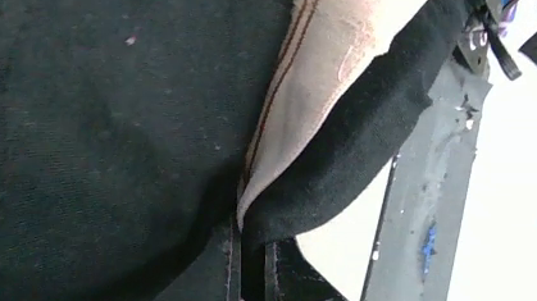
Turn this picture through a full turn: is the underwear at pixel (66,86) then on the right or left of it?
left
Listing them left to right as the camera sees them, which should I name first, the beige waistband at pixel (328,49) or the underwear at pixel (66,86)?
the underwear
